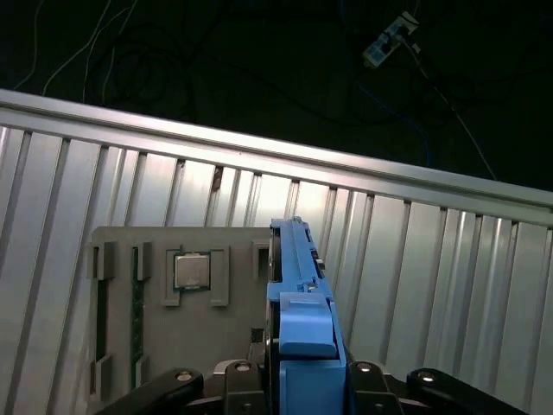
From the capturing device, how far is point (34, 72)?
1.195 metres

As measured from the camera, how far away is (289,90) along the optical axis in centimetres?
116.7

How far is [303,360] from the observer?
0.361ft

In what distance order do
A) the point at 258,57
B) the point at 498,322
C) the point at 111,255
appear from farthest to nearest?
the point at 258,57 > the point at 498,322 > the point at 111,255

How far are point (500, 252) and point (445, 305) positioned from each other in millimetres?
82

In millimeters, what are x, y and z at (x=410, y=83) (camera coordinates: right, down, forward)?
(465, -446, 1175)

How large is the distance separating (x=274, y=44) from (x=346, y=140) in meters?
0.411

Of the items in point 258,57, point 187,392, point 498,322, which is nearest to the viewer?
point 187,392

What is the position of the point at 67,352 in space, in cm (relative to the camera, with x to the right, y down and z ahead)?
(-20.8, 14.0, 33.7)

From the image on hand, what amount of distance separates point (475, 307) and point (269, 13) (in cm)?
114.8

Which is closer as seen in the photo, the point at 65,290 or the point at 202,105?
the point at 65,290

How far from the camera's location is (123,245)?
33.3 centimetres

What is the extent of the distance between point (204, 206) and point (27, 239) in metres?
0.180

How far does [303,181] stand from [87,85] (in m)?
1.157

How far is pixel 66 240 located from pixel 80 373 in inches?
5.25

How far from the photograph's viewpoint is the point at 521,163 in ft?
3.870

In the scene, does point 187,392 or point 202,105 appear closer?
point 187,392

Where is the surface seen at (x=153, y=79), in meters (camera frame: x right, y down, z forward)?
(-0.427, -0.461, 1.177)

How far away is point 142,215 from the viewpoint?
345 millimetres

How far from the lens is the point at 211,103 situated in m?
1.167

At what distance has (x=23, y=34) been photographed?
120.4 centimetres

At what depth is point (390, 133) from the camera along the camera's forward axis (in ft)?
3.852
